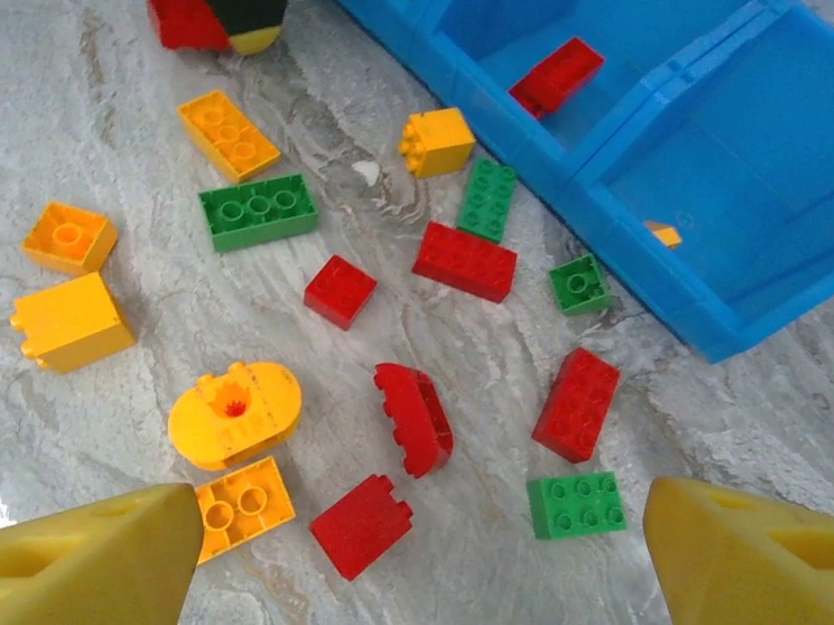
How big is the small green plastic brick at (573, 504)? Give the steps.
True span ≈ 5.1 cm
Endpoints: (532, 511), (619, 498)
Span in pixels = √((619 − 532)² + (511 − 498)²) = 88 px
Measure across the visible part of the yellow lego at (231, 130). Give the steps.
True span ≈ 3.5 cm
Endpoints: (206, 154), (245, 117)
Span in pixels = √((245 − 206)² + (154 − 117)²) = 54 px
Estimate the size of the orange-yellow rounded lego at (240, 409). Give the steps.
True span ≈ 6.3 cm
Endpoints: (174, 443), (297, 381)
Span in pixels = √((297 − 174)² + (443 − 381)²) = 138 px
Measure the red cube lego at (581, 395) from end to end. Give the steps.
True span ≈ 6.6 cm
Endpoints: (558, 453), (598, 357)
Span in pixels = √((598 − 558)² + (453 − 357)²) = 104 px
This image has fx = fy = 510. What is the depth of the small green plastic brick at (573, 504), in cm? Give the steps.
Depth = focal length × true span ÷ span in pixels = 510 × 5.1 ÷ 88 = 29.6 cm
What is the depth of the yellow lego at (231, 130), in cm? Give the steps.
Depth = focal length × true span ÷ span in pixels = 510 × 3.5 ÷ 54 = 33.1 cm
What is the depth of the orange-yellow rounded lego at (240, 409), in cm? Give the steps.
Depth = focal length × true span ÷ span in pixels = 510 × 6.3 ÷ 138 = 23.3 cm
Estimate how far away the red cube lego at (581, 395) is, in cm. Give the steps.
Depth = focal length × true span ÷ span in pixels = 510 × 6.6 ÷ 104 = 32.4 cm
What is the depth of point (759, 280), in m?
0.364
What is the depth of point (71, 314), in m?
0.245
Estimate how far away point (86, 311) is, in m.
0.247
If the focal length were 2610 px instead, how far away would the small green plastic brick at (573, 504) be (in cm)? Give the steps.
Depth = focal length × true span ÷ span in pixels = 2610 × 5.1 ÷ 88 = 151.3 cm
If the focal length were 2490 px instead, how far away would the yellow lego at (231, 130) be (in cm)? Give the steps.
Depth = focal length × true span ÷ span in pixels = 2490 × 3.5 ÷ 54 = 161.4 cm
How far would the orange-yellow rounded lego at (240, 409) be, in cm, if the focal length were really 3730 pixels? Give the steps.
Depth = focal length × true span ÷ span in pixels = 3730 × 6.3 ÷ 138 = 170.3 cm
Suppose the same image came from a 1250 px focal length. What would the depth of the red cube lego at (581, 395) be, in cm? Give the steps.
Depth = focal length × true span ÷ span in pixels = 1250 × 6.6 ÷ 104 = 79.3 cm
